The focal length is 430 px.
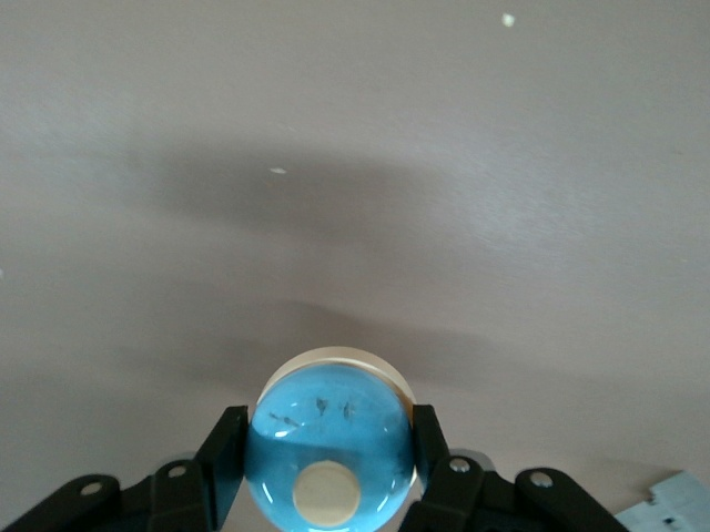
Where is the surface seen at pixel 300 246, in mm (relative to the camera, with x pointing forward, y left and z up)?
(218, 29, 11)

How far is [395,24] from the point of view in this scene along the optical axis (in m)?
0.197

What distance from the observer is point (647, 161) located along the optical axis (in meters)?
0.198

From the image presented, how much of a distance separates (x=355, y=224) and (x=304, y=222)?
26mm

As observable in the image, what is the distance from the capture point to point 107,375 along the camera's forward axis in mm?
237

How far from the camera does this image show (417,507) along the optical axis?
9.0cm

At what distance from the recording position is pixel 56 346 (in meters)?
0.237

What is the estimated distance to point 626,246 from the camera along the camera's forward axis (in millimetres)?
205

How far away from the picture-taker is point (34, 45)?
21.2 cm

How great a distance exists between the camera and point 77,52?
0.691ft

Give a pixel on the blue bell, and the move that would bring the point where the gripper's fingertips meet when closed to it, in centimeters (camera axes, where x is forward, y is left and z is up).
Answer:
[328,437], offset (-3.7, -0.2, 1.0)

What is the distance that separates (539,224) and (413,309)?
74 millimetres

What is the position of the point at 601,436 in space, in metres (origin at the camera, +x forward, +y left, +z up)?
(0.220, -0.126, -0.087)

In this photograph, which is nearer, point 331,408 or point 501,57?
point 331,408

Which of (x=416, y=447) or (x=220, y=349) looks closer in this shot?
(x=416, y=447)

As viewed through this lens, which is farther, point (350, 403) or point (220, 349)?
point (220, 349)

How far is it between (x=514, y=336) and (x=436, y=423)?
0.095 metres

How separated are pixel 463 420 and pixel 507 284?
0.076 m
